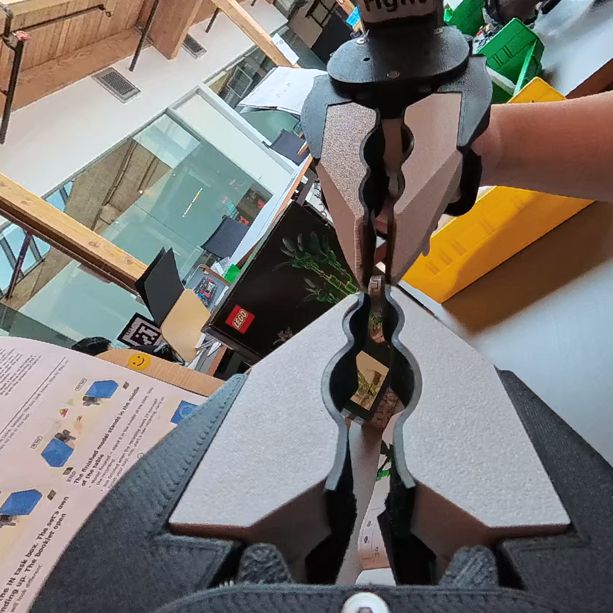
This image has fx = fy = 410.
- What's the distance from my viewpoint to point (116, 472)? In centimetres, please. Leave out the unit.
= 48
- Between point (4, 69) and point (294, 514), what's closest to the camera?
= point (294, 514)
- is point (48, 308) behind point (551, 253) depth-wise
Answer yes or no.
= yes
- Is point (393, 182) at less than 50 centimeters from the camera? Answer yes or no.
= yes
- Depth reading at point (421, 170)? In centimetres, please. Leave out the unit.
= 17
